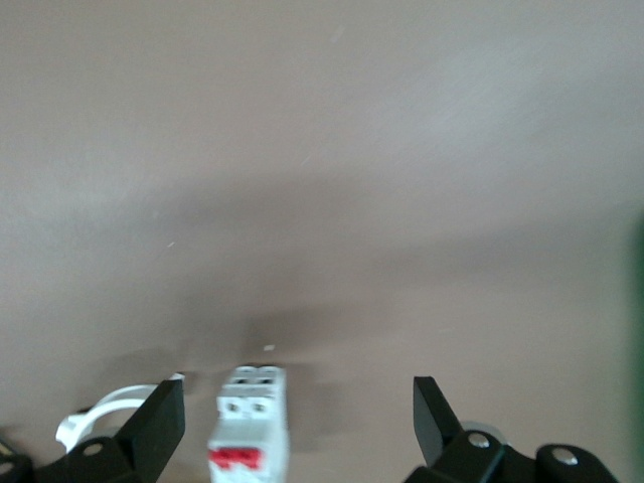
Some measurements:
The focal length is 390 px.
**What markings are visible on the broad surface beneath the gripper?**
The surface shows soft, darker shadow-like patches and a few small pale specks.

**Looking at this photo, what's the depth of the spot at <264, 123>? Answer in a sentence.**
The distance from the camera to the spot at <264, 123> is 26.1 centimetres.

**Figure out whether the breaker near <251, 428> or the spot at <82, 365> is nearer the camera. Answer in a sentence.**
Between the breaker near <251, 428> and the spot at <82, 365>, the nearer to the camera turns out to be the breaker near <251, 428>.

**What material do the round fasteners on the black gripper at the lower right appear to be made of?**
Shiny metal

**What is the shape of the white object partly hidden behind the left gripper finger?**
It has a curved, arched shape.

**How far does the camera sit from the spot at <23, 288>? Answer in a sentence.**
Looking through the camera, the spot at <23, 288> is about 29.5 centimetres away.

